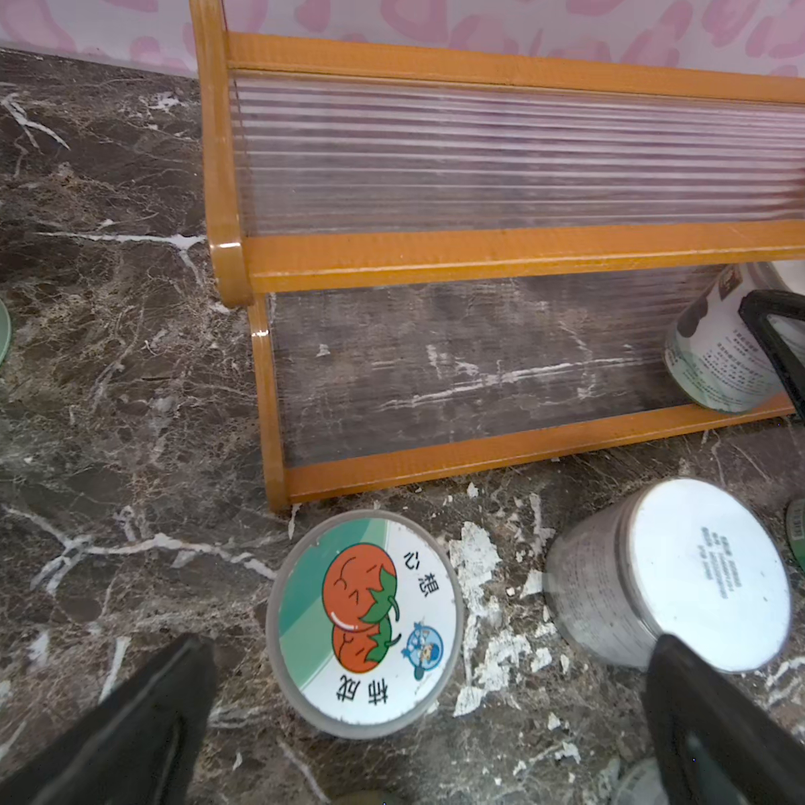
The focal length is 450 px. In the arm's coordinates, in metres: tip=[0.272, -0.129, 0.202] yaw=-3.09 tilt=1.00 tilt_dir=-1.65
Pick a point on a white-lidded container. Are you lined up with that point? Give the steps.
White-lidded container: pixel (723, 361)
Spot straight below the gripper: (376, 667)
Error right in the image ~ 0.219 m
Error up in the image ~ 0.164 m
Image right, in the arm's axes = (cos(yaw), sin(yaw)) = (cos(-3.09), sin(-3.09)) = (-0.999, -0.052)
Image up, in the arm's axes = (-sin(yaw), cos(yaw)) = (0.052, -0.999)
Move = error right * image right + error up * image up = 0.219 * (-0.999, -0.052) + 0.164 * (0.052, -0.999) = (-0.210, -0.175) m
New position = tip + move = (0.272, -0.129) + (-0.210, -0.175) = (0.062, -0.304) m
Length of the move = sqrt((-0.210)**2 + (-0.175)**2) = 0.273 m
Lined up (within 0.02 m)? 0.273 >= 0.02, so no
